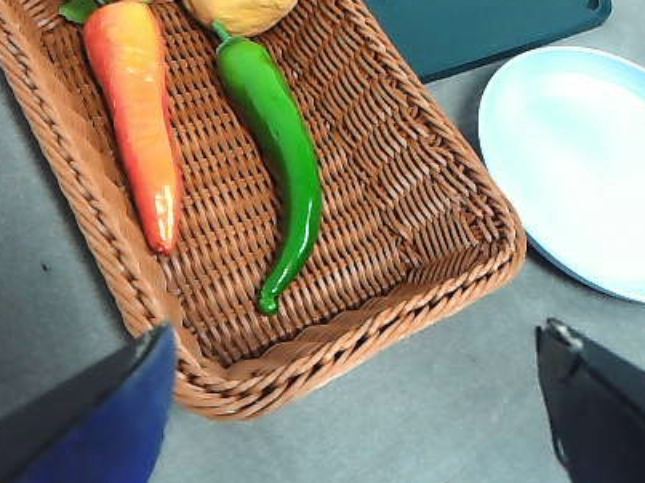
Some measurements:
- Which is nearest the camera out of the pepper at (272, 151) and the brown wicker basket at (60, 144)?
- the brown wicker basket
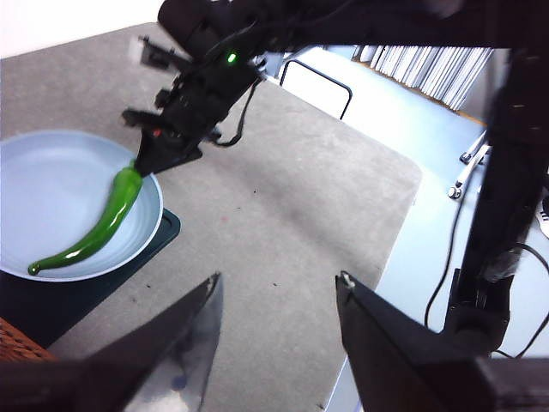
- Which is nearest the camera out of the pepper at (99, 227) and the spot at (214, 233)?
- the pepper at (99, 227)
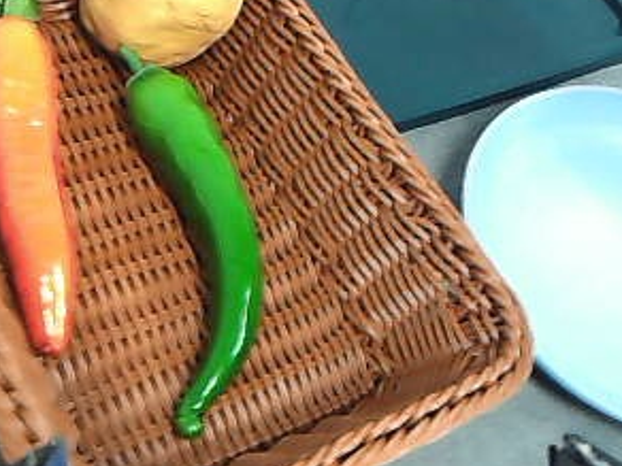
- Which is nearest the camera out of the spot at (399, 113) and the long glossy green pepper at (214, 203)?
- the long glossy green pepper at (214, 203)
